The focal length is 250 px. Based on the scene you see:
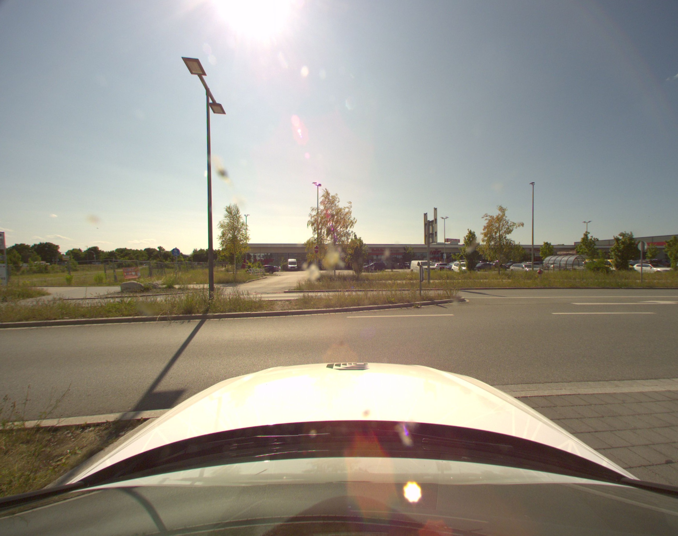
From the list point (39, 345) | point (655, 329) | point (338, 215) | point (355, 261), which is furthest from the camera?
point (355, 261)

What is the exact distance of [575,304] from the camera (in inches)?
344

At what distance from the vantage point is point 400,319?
658 centimetres

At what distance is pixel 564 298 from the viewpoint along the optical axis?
34.2ft

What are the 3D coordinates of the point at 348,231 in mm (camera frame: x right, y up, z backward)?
(363, 2932, -21773)

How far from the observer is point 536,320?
6.45m

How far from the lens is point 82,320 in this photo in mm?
6602

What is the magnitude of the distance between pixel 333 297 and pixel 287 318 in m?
1.92

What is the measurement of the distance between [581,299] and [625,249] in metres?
27.1

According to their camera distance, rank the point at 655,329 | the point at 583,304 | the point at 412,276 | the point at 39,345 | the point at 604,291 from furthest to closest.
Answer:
the point at 412,276 > the point at 604,291 > the point at 583,304 > the point at 655,329 > the point at 39,345

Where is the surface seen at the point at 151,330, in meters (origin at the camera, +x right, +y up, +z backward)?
(-4.50, -1.47, -5.92)

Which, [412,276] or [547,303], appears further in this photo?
[412,276]

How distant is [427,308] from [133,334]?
7688 mm

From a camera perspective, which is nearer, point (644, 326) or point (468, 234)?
point (644, 326)

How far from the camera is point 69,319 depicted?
6742 mm

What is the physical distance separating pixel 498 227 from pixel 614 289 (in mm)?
9455

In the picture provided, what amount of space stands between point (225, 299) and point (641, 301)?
14473mm

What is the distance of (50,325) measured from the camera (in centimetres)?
642

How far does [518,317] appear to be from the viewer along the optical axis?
677cm

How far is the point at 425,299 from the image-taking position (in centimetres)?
915

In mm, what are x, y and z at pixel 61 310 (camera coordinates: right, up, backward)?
(-7777, -1192, -7001)

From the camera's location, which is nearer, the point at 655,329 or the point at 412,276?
the point at 655,329

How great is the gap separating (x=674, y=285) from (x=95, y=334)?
26777 millimetres
